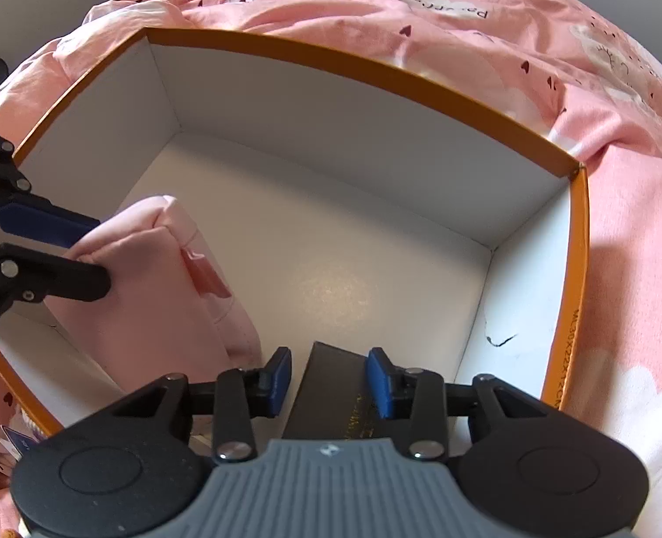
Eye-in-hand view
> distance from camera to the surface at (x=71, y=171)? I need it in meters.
About 0.165 meters from the camera.
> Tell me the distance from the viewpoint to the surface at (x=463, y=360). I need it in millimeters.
Approximately 200 millimeters.
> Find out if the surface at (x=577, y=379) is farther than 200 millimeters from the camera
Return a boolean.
False
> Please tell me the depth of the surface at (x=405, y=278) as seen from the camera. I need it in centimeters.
It's roughly 22.2 centimeters from the lens.
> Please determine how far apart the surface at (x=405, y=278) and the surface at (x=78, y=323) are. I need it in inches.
Around 7.8 inches.
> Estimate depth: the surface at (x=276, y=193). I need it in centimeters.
Somewhere near 24.0 centimeters.
